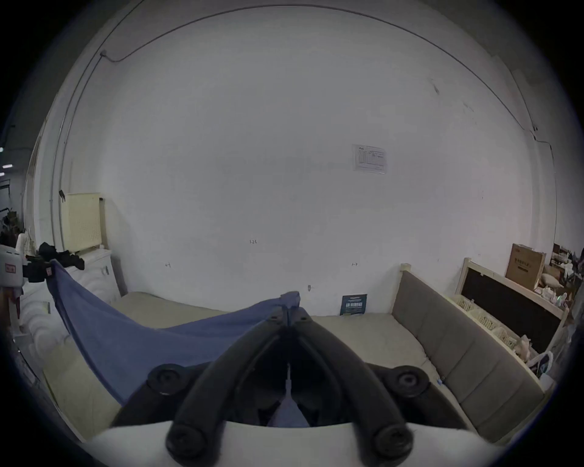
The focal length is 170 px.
The spot at pixel (206,137) closer than 40 centimeters to the lens?
No
The spot at pixel (412,168) closer than 49 centimeters to the lens?
No
The spot at pixel (211,155) closer than 40 centimeters to the lens?
No
The spot at pixel (329,121) closer than 35 centimeters to the lens?
No
